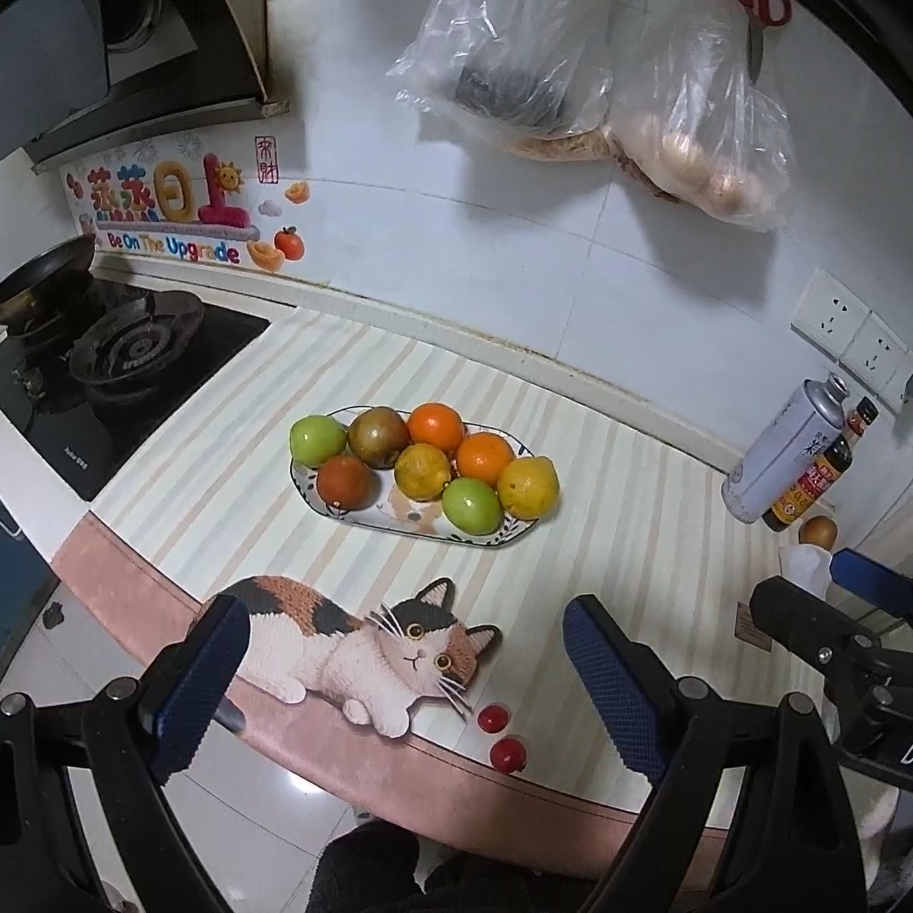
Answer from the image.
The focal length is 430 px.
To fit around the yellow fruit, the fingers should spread 6 cm.
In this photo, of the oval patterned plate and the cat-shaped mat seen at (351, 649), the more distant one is the oval patterned plate.
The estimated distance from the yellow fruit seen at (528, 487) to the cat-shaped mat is 23 cm.
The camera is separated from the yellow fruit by 40 cm.
